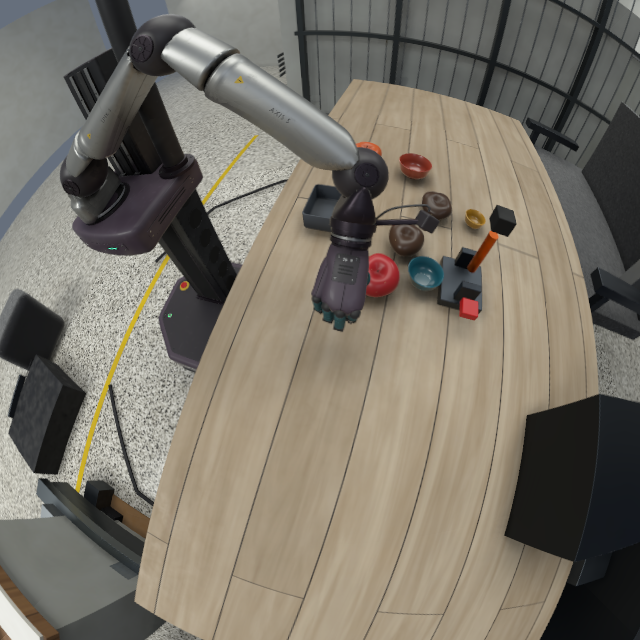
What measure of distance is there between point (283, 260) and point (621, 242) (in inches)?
67.73

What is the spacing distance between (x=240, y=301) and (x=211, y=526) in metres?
0.465

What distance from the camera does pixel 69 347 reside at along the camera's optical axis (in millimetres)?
1373

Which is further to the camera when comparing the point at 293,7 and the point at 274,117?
the point at 293,7

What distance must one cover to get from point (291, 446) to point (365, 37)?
2509 mm

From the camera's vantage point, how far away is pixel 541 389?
483 mm

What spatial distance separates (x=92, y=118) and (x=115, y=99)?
2.83 inches

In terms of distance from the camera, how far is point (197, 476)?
0.448 meters

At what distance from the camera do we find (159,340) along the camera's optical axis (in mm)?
1372

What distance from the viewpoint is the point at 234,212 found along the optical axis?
1.732m

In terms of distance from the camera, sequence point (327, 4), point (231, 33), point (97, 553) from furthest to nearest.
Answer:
point (231, 33)
point (327, 4)
point (97, 553)

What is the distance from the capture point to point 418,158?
74.2cm

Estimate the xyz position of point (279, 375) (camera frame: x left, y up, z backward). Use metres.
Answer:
(0.076, -0.105, -0.528)

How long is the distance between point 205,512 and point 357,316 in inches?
17.73

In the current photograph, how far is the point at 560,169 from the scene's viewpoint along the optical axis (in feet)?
3.805

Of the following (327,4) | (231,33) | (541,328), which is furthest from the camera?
(231,33)

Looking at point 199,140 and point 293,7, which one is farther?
point 199,140

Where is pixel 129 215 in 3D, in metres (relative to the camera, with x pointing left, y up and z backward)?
(0.390, 0.214, -0.468)

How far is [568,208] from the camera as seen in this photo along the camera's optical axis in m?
1.002

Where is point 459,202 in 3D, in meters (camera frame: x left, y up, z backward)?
(-0.403, 0.340, -0.711)

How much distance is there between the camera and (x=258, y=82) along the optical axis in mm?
250

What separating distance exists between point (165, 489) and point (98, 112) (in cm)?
68.0

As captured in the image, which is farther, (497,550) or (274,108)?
(497,550)
